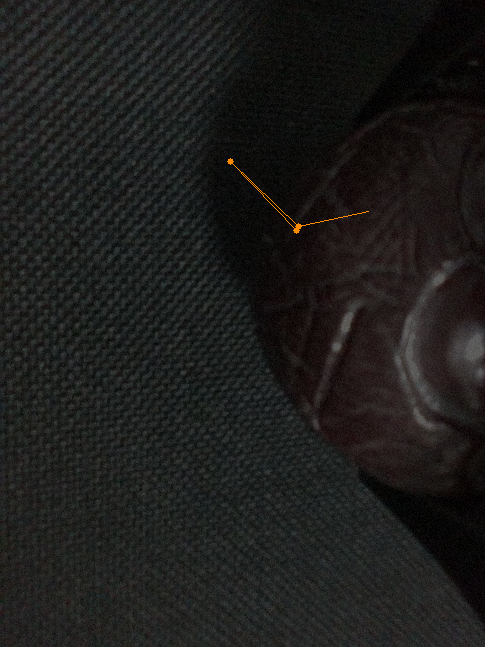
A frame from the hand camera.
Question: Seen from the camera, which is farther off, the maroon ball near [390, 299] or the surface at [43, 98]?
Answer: surface at [43, 98]

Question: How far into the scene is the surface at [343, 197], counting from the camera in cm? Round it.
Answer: 8

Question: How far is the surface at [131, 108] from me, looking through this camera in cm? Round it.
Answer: 12

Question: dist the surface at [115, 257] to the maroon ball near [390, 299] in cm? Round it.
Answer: 6

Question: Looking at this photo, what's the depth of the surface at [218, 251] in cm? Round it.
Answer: 13

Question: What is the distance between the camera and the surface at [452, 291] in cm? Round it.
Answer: 7

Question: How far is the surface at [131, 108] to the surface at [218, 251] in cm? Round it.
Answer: 3

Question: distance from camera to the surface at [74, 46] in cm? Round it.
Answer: 11

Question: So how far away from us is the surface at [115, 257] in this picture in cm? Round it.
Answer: 12

